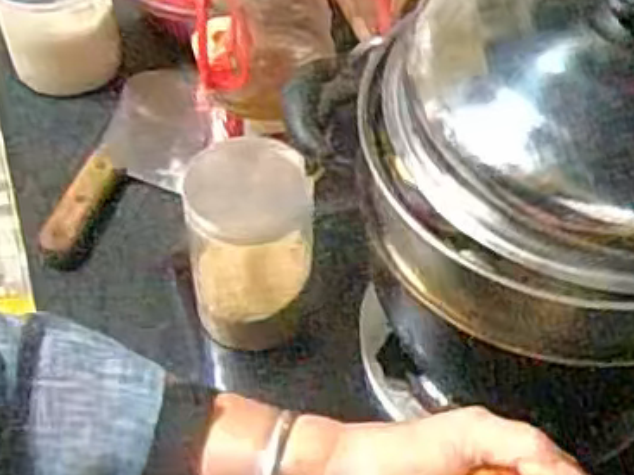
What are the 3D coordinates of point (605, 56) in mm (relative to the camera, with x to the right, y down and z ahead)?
(145, -91, 479)

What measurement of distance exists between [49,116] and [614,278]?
56.9cm

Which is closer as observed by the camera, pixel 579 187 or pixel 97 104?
pixel 579 187

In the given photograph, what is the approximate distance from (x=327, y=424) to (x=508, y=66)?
0.682 feet

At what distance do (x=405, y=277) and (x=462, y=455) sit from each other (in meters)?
0.123

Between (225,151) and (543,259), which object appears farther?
(225,151)

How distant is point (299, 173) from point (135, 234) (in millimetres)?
197

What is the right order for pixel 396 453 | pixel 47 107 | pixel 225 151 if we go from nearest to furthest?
pixel 396 453 → pixel 225 151 → pixel 47 107

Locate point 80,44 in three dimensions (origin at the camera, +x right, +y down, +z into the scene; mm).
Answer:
(-196, -163, 847)

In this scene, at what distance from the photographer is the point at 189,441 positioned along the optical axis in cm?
46.6

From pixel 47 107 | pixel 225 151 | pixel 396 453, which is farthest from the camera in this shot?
pixel 47 107

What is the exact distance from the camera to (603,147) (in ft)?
1.514

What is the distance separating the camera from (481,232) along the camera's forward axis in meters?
0.504

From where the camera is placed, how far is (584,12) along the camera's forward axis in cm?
49.9

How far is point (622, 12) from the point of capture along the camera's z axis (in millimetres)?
484

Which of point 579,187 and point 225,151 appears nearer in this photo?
point 579,187

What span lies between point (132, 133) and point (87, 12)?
10.9cm

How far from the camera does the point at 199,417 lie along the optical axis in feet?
1.540

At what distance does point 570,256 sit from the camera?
48.3 centimetres

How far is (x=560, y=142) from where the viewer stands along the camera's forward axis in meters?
0.462

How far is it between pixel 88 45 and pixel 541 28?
0.453m

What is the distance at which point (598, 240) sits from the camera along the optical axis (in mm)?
471

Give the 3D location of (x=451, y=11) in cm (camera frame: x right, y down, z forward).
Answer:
(7.5, -12.6, 53.8)
